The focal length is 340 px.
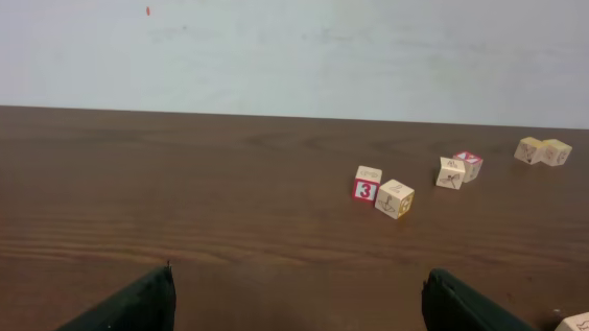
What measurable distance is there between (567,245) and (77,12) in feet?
2.396

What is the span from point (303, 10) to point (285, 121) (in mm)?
182

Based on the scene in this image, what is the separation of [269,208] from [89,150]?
0.943 feet

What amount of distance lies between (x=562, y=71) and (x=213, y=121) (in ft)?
2.030

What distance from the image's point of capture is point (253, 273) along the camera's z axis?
31.2 cm

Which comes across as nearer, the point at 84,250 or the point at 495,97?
the point at 84,250

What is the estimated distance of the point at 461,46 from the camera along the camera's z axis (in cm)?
56.0

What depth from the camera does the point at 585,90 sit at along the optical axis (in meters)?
0.604

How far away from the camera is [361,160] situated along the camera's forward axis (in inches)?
19.61

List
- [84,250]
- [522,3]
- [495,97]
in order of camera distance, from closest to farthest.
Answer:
[84,250] < [522,3] < [495,97]

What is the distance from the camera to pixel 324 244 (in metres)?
0.347

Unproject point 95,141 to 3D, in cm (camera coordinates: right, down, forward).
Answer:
(-29.8, -3.6, 50.9)

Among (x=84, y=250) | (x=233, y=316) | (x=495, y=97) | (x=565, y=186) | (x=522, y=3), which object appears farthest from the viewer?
(x=495, y=97)

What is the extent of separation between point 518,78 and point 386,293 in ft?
1.661

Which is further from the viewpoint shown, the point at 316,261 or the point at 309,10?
the point at 309,10

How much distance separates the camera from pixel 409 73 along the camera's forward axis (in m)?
0.581

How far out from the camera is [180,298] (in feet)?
0.938

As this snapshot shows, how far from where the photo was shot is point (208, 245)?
0.338 m

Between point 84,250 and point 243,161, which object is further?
point 243,161

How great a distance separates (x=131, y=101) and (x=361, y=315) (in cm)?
52.5

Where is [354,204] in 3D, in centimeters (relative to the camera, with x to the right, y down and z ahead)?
(7.2, 4.7, 40.8)

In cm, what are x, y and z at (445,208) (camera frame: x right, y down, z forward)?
(18.3, 5.2, 40.8)

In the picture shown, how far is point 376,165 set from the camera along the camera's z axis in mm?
488
